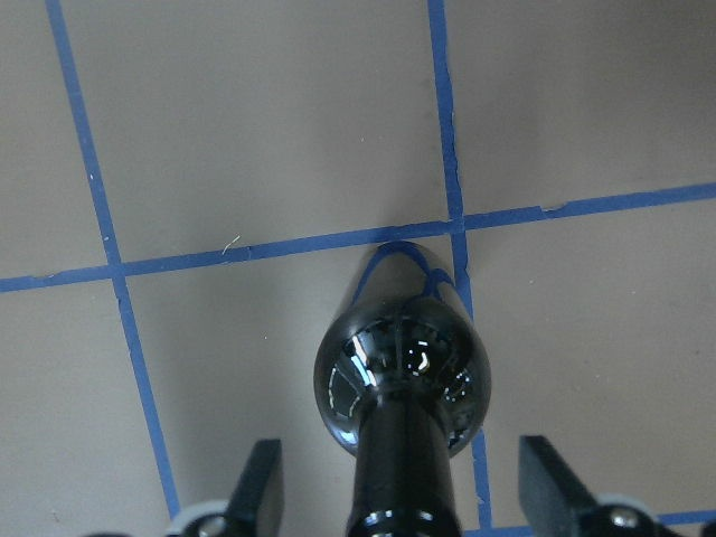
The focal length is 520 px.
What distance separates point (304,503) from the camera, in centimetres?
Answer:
~39.9 cm
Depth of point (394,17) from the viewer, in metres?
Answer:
~0.320 m
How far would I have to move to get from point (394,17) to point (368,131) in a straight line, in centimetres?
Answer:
~7.0 cm
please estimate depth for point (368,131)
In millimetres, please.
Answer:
~336 mm
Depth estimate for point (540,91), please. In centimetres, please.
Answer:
~32.3 cm
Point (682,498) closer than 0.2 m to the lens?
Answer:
no
